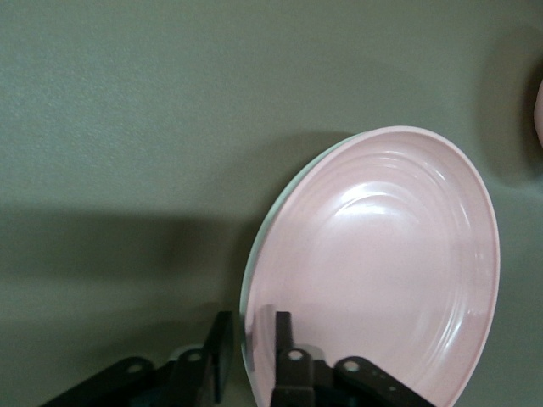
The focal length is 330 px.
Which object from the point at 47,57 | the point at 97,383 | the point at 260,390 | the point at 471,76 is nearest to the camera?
the point at 97,383

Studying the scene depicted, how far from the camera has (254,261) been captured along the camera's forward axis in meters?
0.164

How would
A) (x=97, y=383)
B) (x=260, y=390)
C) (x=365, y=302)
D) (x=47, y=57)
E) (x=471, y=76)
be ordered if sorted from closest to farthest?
(x=97, y=383)
(x=47, y=57)
(x=260, y=390)
(x=365, y=302)
(x=471, y=76)

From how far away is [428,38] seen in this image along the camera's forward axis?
0.225m

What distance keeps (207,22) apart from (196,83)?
0.031 m

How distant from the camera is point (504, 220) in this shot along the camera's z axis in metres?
0.276

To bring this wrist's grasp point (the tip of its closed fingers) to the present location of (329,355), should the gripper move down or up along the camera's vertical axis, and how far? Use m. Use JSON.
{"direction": "down", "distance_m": 0.026}

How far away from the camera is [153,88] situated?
0.157 m

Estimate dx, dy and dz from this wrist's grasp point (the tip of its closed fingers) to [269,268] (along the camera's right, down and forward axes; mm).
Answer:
(8, -31, 3)

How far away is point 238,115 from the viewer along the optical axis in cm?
17.6

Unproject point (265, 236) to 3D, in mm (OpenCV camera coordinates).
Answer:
(-4, 14, 164)

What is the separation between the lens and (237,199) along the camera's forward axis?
0.179m

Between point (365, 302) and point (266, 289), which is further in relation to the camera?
point (365, 302)

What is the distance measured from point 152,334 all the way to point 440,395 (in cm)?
19.6

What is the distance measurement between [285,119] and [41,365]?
6.66 inches

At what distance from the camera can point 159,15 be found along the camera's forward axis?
155 mm

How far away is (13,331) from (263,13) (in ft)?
0.640

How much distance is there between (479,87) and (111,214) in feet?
0.887

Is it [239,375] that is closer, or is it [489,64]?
[239,375]

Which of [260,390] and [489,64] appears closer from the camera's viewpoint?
[260,390]

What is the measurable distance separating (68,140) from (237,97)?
0.271 ft

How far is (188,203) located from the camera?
16.8 centimetres

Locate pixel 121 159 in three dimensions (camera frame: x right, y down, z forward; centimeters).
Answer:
(-7.2, -2.2, 15.4)

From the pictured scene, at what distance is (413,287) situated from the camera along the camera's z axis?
0.711 feet

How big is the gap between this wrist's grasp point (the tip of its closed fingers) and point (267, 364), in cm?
2.2

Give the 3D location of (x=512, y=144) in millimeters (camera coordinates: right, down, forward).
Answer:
(198, -52, 271)

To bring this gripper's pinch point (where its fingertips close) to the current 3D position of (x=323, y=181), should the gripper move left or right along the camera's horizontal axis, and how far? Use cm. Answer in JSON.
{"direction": "right", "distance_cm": 3.7}
